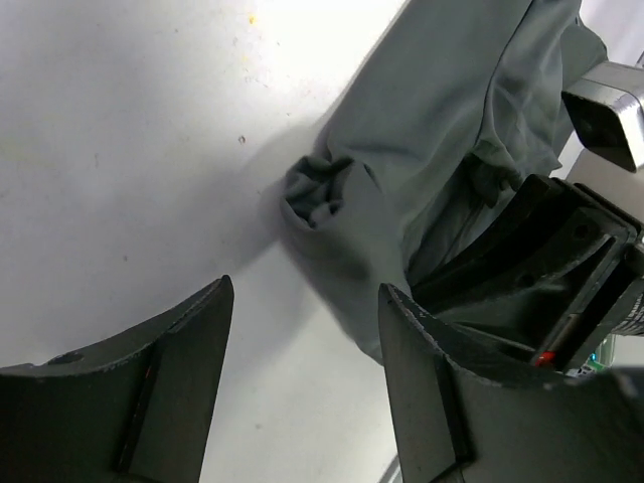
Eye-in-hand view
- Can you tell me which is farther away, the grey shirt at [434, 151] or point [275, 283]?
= grey shirt at [434, 151]
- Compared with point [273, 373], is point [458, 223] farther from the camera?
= yes
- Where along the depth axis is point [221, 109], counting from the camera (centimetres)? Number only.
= 14.6
